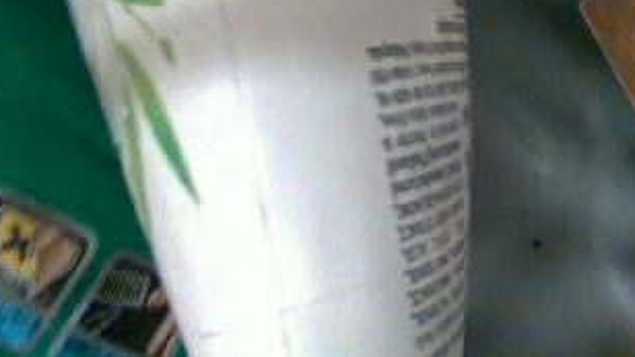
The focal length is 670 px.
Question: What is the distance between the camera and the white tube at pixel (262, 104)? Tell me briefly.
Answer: About 5.9cm from the camera.

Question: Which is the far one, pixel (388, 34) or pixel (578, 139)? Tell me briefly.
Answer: It would be pixel (578, 139).

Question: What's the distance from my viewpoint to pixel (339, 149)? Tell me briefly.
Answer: 6.1cm, roughly.

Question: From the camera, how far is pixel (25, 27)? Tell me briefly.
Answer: 8.9cm.

